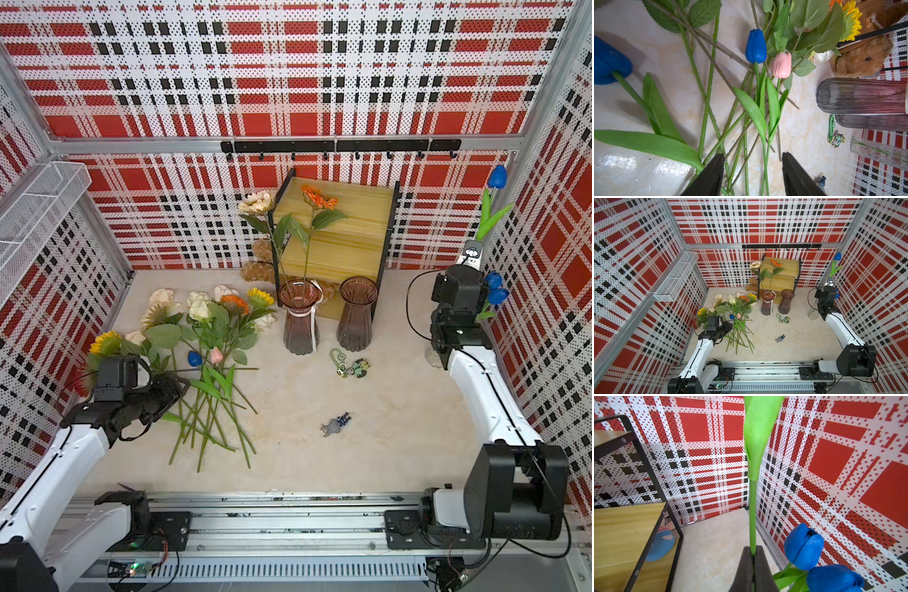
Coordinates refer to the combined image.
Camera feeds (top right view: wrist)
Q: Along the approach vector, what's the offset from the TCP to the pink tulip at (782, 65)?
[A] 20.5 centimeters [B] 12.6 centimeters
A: [B]
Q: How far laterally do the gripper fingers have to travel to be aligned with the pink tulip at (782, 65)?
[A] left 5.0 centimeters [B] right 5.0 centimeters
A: [B]
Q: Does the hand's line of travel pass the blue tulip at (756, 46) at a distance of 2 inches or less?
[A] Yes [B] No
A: [B]
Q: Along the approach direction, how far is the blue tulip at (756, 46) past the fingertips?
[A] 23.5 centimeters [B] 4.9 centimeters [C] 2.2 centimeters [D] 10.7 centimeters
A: [D]
